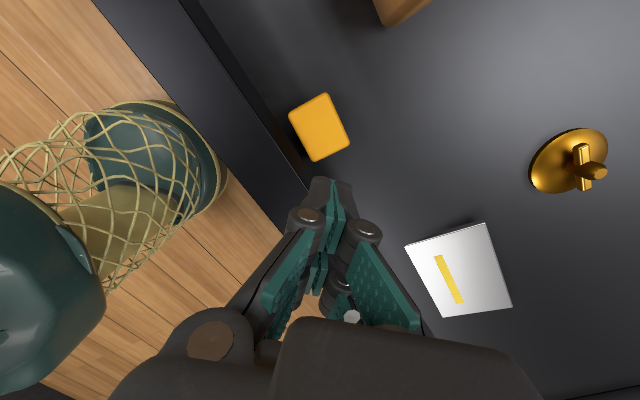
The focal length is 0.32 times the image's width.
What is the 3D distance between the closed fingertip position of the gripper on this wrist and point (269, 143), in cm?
9.1

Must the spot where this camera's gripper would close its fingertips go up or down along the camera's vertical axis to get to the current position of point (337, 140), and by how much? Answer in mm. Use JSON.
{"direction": "up", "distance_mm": 69}

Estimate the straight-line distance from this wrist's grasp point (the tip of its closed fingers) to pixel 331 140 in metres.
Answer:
0.097

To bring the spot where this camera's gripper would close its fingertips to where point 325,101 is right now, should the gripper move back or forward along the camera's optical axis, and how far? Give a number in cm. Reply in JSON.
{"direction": "forward", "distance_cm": 5.3}

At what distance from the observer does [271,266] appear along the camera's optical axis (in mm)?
65

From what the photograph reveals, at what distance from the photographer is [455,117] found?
215 mm

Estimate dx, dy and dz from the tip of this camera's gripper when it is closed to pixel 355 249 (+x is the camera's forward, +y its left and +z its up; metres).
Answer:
(-0.044, -0.013, -0.004)

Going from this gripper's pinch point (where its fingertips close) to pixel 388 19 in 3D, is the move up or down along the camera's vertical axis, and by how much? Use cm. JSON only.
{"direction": "up", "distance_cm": 14.8}

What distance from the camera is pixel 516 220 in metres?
0.264

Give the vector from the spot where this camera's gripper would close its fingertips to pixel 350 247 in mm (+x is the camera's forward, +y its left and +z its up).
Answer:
(-43, -11, -3)

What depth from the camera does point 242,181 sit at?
0.660ft

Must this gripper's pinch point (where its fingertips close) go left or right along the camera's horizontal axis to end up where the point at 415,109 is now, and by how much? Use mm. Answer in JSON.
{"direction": "right", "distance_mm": 89}

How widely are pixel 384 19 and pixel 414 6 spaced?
0.046 m

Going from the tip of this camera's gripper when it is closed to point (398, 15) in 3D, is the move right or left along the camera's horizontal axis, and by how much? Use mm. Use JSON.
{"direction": "right", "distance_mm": 51}

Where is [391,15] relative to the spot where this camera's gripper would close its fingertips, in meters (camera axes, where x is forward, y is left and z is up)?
(0.022, -0.048, 0.144)

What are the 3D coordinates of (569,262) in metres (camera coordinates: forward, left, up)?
(0.290, -0.322, -0.081)

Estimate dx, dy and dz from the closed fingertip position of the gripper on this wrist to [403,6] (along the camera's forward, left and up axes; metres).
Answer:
(0.001, -0.049, 0.133)

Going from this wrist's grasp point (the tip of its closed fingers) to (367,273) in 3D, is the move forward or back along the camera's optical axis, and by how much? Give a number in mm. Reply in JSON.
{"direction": "back", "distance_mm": 55}
